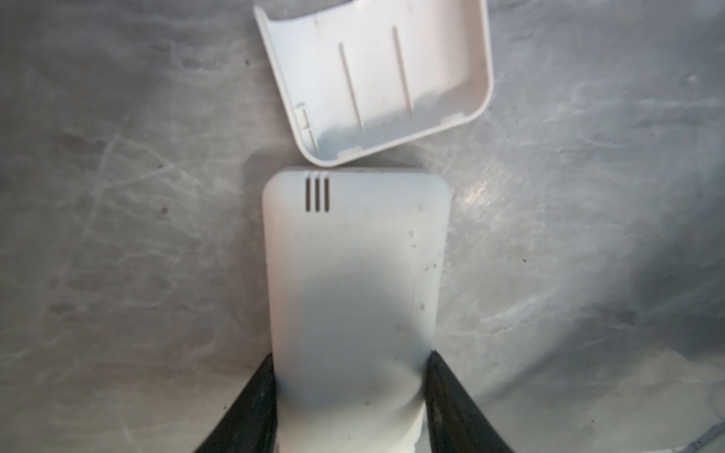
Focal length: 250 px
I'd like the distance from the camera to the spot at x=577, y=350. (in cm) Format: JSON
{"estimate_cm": 11.6}

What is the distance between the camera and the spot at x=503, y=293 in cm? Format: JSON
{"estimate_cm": 10.3}

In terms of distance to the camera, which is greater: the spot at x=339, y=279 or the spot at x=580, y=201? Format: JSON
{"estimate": "spot at x=580, y=201"}

